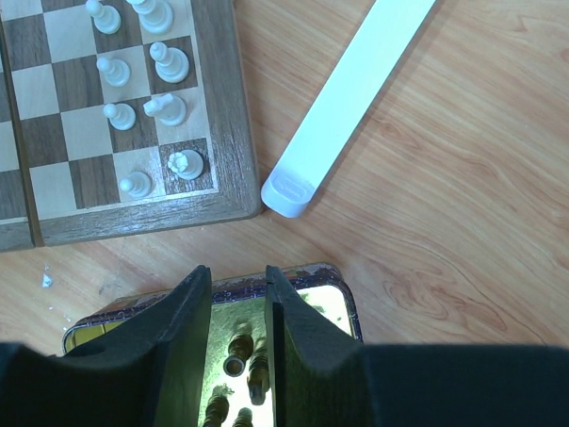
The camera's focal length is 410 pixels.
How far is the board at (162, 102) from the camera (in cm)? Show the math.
True span ≈ 14.4 cm
Edge pixels: (21, 123), (244, 90)
Span in the image = √((244 − 21)² + (123 − 90)²) = 225 px
Distance = focal length × true span ÷ span in the image = 410 × 14.4 ÷ 225 = 26.2 cm
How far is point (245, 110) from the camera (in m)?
0.242
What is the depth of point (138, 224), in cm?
25.4
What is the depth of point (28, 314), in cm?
29.8
